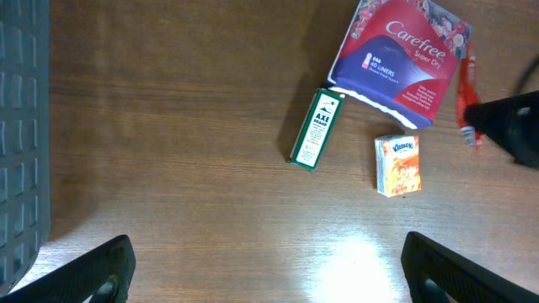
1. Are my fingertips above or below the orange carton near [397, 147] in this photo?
The fingertips appear below the orange carton near [397, 147] in the photo.
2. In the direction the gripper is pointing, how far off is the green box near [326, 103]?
That'd be 23.9 centimetres.
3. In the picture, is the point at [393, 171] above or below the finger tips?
In the picture, the point at [393, 171] is above the finger tips.
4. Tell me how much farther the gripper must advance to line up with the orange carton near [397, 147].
23.5 centimetres in the pointing direction.
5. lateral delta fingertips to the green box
Approximately 6.5 centimetres right.
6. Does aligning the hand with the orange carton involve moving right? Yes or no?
Yes
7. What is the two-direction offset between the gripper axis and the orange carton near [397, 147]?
Move 15.8 centimetres right and 7.2 centimetres down.
